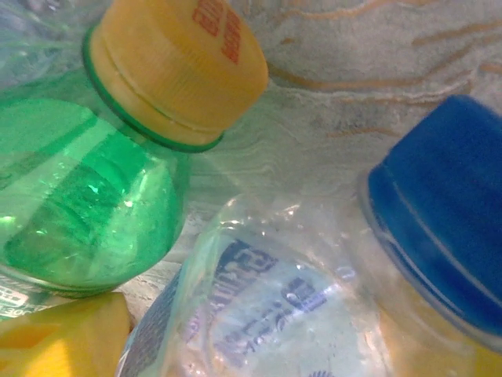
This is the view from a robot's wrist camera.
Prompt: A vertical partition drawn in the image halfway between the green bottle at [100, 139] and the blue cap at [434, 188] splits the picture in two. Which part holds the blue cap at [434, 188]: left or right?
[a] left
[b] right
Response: b

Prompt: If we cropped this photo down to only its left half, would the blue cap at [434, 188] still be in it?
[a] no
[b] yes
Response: a

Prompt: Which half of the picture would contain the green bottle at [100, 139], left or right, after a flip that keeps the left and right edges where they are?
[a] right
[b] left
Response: b

